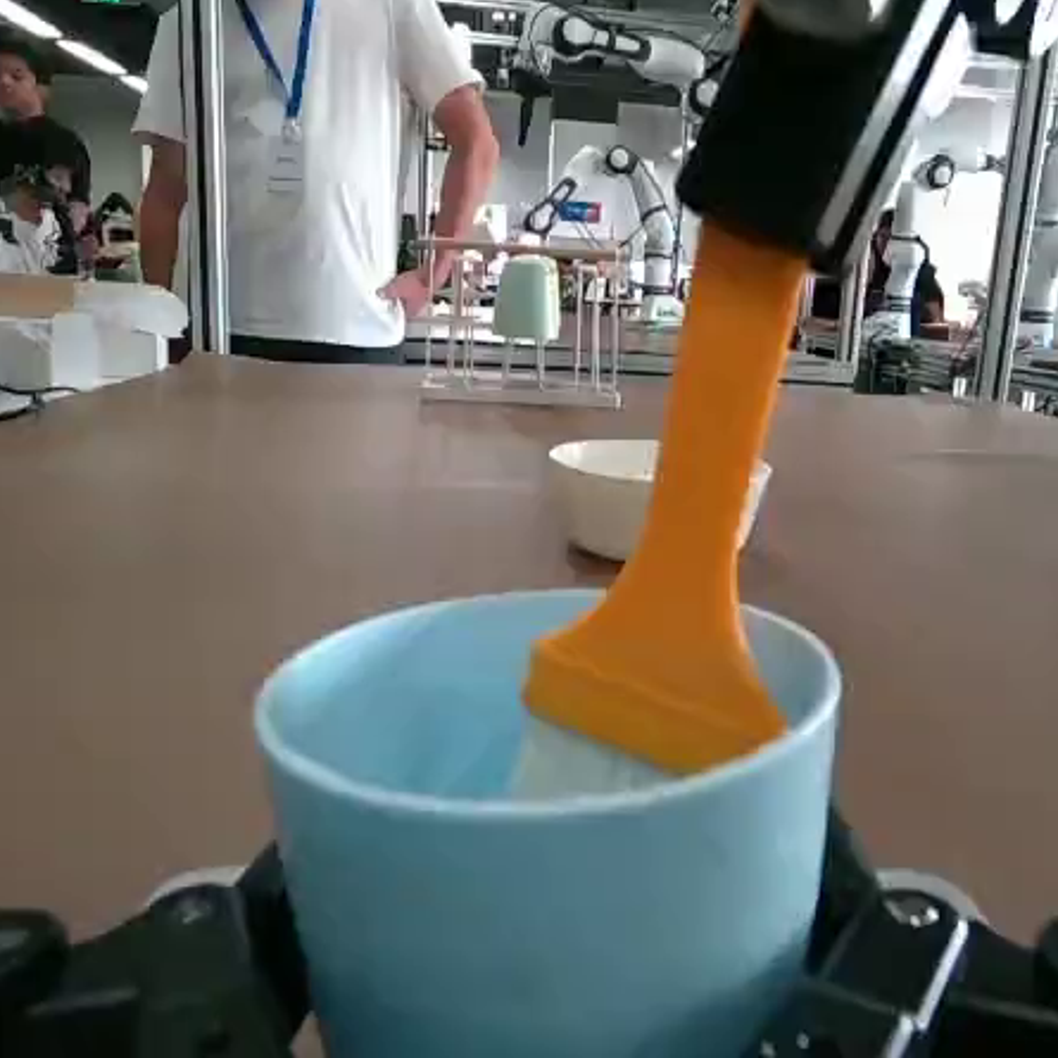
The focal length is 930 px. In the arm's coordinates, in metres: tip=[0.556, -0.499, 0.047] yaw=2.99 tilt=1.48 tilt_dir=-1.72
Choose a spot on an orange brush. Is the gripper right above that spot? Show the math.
Orange brush: at (685, 490)
Where the gripper would land: (580, 799)
Error right in the picture ≈ 0.014 m
Error up in the picture ≈ -0.023 m (as if seen from straight overhead; perspective puts the point's pixel above the landing spot)
Picture right, in the arm's axes = (cos(yaw), sin(yaw)) = (cos(2.99), sin(2.99)) = (-0.989, 0.151)
Picture up, in the arm's axes = (-sin(yaw), cos(yaw)) = (-0.151, -0.989)
Move = error right * picture right + error up * picture up = 0.014 * (-0.989, 0.151) + (-0.023) * (-0.151, -0.989) = (-0.010, 0.025) m
Goal = tip + move = (0.556, -0.499) + (-0.010, 0.025) = (0.546, -0.474) m
Distance to move = sqrt((-0.010)^2 + 0.025^2) = 0.027 m
Lined up (within 0.02 m)? 0.027 >= 0.02, so no
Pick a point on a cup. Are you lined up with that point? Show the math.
Cup: at (555, 845)
Where the gripper would land: (580, 799)
Error right in the picture ≈ 0.001 m
Error up in the picture ≈ -0.068 m
Picture right, in the arm's axes = (cos(yaw), sin(yaw)) = (cos(2.99), sin(2.99)) = (-0.989, 0.151)
Picture up, in the arm's axes = (-sin(yaw), cos(yaw)) = (-0.151, -0.989)
Move = error right * picture right + error up * picture up = 0.001 * (-0.989, 0.151) + (-0.068) * (-0.151, -0.989) = (0.009, 0.067) m
Goal = tip + move = (0.556, -0.499) + (0.009, 0.067) = (0.565, -0.432) m
Distance to move = sqrt(0.009^2 + 0.067^2) = 0.068 m
Lined up (within 0.02 m)? 0.068 >= 0.02, so no
